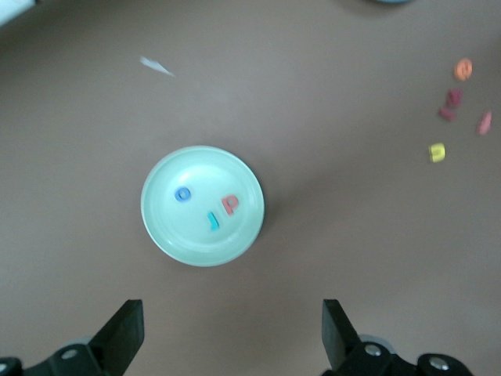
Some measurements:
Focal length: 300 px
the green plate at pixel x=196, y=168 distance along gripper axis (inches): 13
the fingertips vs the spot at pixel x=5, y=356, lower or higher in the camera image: higher
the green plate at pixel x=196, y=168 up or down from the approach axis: up
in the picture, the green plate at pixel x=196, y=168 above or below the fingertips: above
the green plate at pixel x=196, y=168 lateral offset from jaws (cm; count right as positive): -8
